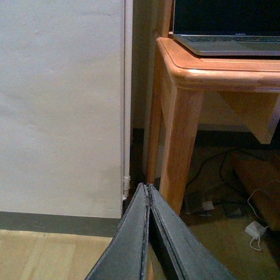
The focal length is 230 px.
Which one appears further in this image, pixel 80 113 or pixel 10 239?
pixel 10 239

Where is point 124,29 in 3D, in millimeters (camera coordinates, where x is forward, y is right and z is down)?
(564, -38, -268)

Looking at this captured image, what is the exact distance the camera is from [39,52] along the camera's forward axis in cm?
56.6

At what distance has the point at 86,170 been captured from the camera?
75.9 centimetres

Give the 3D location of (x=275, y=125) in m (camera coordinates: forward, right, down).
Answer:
(0.343, 0.192, -0.021)

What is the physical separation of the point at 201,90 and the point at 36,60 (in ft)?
1.493

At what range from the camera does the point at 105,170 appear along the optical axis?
2.502 feet

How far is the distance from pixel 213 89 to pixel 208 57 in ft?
0.241

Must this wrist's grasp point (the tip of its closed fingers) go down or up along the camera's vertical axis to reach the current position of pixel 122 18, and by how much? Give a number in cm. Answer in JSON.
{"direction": "up", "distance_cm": 30.9}

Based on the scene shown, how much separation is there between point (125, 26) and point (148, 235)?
57.4 centimetres

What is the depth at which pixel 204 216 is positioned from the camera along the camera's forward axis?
3.343 ft

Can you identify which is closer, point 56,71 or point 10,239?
point 56,71

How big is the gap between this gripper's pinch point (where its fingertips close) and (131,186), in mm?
996

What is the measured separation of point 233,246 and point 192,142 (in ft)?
2.412

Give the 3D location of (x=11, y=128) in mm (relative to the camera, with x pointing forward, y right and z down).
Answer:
(669, -382, -34)

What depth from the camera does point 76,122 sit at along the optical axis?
66.8 centimetres

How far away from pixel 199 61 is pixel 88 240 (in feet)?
2.600

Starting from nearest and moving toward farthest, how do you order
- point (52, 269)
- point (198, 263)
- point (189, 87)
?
point (198, 263)
point (189, 87)
point (52, 269)

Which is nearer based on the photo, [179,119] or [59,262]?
[179,119]

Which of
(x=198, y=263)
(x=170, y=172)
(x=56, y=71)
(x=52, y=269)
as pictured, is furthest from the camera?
(x=52, y=269)

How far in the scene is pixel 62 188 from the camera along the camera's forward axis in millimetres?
797

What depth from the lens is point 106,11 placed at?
1.755 ft

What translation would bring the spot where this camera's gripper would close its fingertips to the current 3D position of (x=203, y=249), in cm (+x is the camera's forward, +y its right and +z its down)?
(-3.5, 1.6, 0.8)

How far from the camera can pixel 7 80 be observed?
0.595m

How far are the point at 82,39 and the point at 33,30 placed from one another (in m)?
0.119

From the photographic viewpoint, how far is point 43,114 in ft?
2.132

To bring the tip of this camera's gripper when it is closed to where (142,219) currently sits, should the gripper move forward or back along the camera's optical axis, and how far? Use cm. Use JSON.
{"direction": "back", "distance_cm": 2.6}
